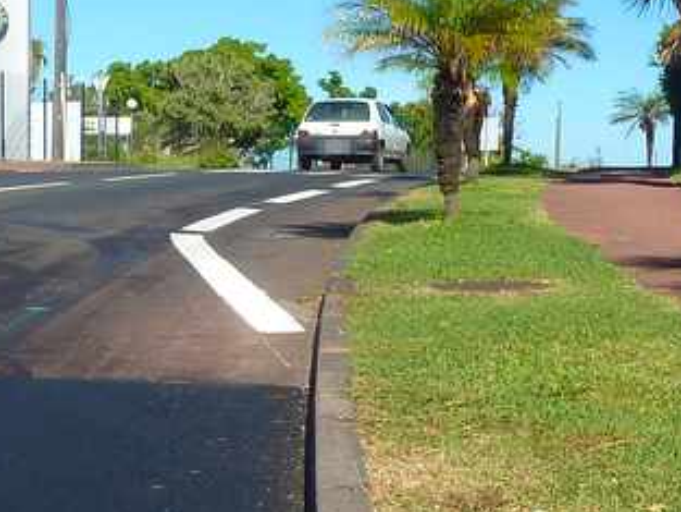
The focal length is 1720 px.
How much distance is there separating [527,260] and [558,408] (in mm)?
5029

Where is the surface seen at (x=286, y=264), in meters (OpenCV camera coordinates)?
(-0.38, 0.06, 11.87)

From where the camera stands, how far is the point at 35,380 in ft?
22.5

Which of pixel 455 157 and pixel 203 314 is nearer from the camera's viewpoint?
pixel 203 314

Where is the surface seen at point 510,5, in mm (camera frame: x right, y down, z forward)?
(1174, -1739, 12011)

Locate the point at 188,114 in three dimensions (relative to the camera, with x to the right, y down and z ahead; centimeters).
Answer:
(-703, -652, 7884)

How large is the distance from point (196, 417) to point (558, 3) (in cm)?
649

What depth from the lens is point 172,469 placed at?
17.5 ft

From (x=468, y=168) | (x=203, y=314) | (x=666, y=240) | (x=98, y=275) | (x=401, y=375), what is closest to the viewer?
(x=401, y=375)

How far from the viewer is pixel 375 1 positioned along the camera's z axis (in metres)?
12.1

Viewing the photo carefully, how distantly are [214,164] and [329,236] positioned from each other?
149ft

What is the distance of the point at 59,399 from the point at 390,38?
6477mm

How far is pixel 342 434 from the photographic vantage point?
5381 millimetres

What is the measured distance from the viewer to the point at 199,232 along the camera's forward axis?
14.5 meters

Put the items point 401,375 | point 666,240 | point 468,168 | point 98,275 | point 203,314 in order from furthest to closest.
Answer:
point 468,168 → point 666,240 → point 98,275 → point 203,314 → point 401,375

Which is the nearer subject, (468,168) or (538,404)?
(538,404)

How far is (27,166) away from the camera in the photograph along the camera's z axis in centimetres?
3496

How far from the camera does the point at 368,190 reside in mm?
22451

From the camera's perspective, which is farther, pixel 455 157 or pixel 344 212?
pixel 344 212

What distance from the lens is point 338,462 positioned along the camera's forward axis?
4.98 meters

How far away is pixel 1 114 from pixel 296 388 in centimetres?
3814

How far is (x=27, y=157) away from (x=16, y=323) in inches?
1495

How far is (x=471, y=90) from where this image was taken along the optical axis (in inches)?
514
